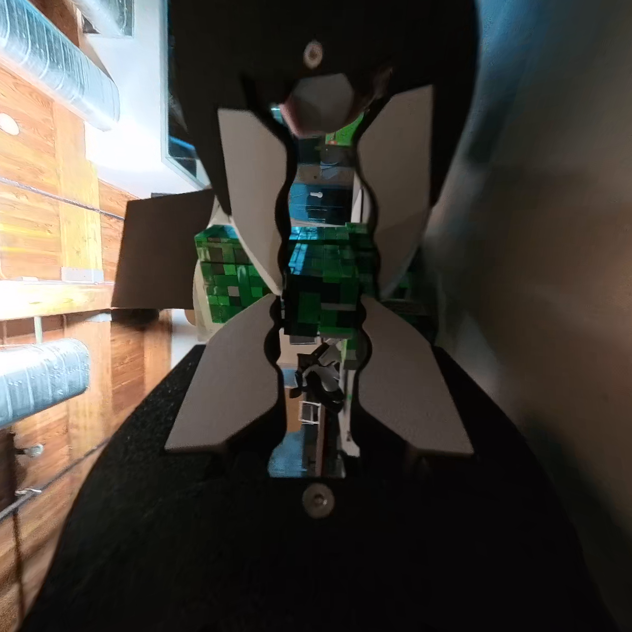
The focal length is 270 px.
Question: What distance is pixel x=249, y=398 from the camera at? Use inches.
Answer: Around 2.9 in.

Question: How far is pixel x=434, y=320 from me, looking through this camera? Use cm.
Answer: 15.0 cm or so.

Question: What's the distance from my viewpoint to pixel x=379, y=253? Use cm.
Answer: Around 12.4 cm.

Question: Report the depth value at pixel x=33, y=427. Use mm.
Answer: About 2526 mm.

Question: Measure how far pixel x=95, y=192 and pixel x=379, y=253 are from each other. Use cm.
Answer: approx 363.9 cm

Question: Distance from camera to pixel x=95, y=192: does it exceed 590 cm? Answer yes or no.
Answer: No

